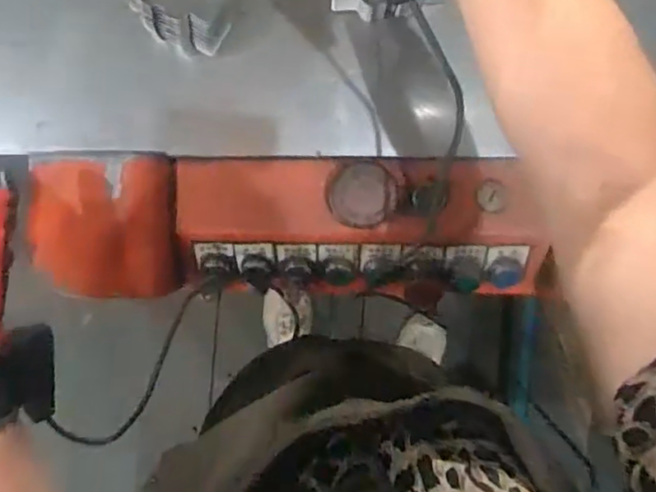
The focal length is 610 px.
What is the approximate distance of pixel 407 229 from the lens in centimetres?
57.6

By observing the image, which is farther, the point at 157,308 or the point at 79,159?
the point at 157,308

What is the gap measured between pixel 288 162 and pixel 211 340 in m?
0.899

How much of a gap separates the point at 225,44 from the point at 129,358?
97.6 cm

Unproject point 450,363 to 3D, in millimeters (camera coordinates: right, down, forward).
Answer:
(266, 254, 1402)

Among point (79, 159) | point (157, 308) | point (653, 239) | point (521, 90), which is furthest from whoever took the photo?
point (157, 308)

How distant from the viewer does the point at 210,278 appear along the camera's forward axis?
59.5 centimetres

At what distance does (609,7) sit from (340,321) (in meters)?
1.150

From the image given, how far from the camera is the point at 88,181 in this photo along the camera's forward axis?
1.717 feet

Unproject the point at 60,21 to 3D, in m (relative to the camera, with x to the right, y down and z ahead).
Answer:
(-0.255, -0.213, 0.548)

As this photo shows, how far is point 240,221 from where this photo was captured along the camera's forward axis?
22.70 inches

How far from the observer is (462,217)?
574 mm

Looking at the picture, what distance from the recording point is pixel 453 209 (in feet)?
1.889

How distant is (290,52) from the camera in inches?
21.84

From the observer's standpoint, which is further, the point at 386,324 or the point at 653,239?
the point at 386,324

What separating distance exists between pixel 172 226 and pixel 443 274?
262 mm

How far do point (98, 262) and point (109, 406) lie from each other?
37.07 inches

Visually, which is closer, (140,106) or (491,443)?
(491,443)

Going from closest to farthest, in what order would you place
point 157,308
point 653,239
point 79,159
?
point 653,239, point 79,159, point 157,308

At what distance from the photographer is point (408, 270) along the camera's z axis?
598 millimetres

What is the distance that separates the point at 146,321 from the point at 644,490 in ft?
4.044

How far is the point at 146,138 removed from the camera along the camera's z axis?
0.567m

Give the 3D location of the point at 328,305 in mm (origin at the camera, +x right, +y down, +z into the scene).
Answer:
(-1, 133, 1417)
